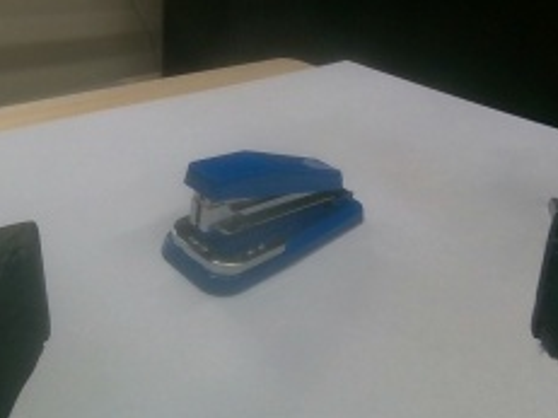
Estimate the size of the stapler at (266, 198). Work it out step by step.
Physical span ≈ 10.9 cm
Edge pixels: (165, 258), (323, 165)
Span in pixels = √((323 - 165)² + (258 - 165)²) = 183 px
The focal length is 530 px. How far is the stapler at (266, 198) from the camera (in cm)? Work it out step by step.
Distance = focal length × physical span / span in pixels = 530 × 10.9 / 183 = 31.6 cm
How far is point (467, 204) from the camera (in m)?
0.385
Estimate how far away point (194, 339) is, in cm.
24.1
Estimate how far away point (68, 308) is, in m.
0.250
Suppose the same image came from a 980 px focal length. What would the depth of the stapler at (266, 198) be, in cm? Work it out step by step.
Distance = focal length × physical span / span in pixels = 980 × 10.9 / 183 = 58.4 cm
